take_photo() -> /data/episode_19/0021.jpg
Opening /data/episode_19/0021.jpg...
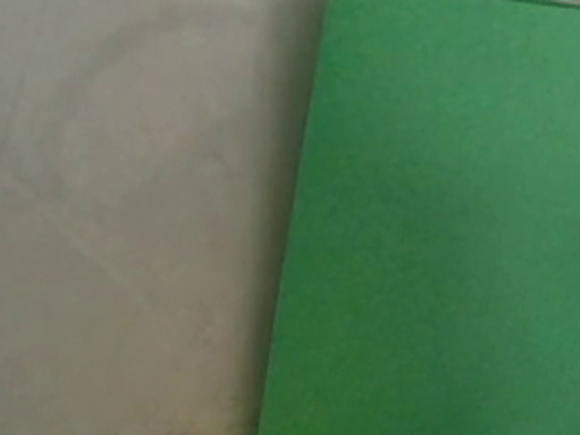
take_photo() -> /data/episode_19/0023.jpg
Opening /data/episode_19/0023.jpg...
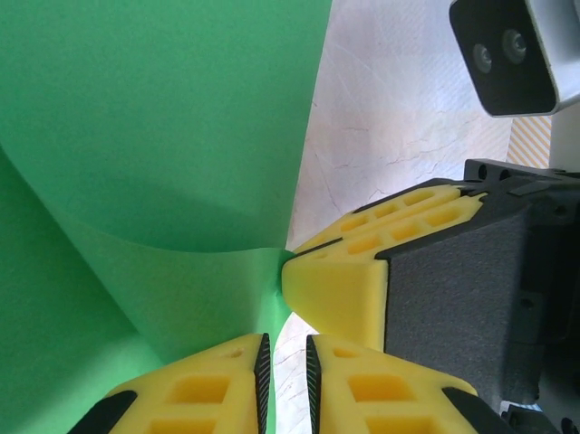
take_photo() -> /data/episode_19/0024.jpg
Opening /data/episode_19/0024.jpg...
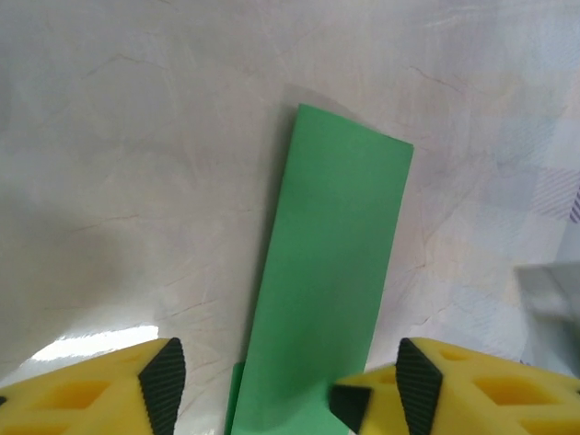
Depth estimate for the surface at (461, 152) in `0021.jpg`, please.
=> 7.8 cm
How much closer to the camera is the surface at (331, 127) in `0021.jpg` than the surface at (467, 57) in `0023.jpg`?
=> 6.0 cm
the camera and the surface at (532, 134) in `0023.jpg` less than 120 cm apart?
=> yes
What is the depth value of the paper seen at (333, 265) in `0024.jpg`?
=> 17.0 cm
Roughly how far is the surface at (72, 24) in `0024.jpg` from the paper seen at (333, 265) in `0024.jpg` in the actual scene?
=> 13.1 cm
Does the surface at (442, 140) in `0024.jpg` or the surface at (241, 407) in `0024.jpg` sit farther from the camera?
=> the surface at (442, 140) in `0024.jpg`
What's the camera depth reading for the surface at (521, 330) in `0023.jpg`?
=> 9.7 cm
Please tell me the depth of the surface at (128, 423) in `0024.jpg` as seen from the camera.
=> 6.3 cm
